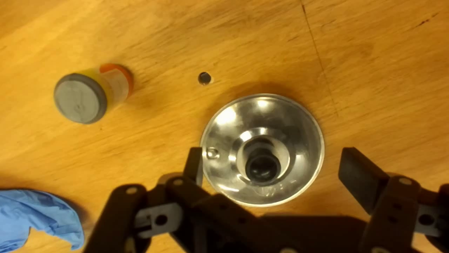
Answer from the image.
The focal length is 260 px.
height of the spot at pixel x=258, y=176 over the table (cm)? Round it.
Its height is 3 centimetres.

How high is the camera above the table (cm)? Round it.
It's 19 centimetres up.

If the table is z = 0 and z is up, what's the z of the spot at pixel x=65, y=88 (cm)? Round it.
It's 6 centimetres up.

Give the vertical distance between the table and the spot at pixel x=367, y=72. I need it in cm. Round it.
Its height is 0 centimetres.

